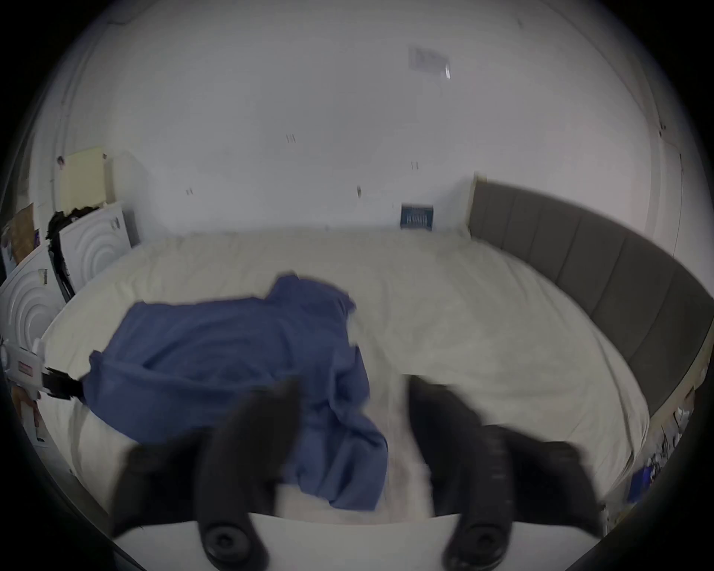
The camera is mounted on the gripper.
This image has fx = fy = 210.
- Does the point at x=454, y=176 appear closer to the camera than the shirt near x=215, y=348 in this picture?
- no
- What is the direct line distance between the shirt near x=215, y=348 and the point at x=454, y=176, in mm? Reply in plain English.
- The shirt near x=215, y=348 and the point at x=454, y=176 sit about 1208 millimetres from each other.
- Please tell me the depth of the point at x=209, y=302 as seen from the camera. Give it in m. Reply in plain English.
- The point at x=209, y=302 appears at a camera distance of 0.427 metres.
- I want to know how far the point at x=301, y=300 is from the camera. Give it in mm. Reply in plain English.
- Seen from the camera, the point at x=301, y=300 lies at a depth of 410 millimetres.
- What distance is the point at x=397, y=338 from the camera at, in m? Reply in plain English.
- The distance from the camera to the point at x=397, y=338 is 0.365 metres.
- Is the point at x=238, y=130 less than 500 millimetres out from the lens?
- no
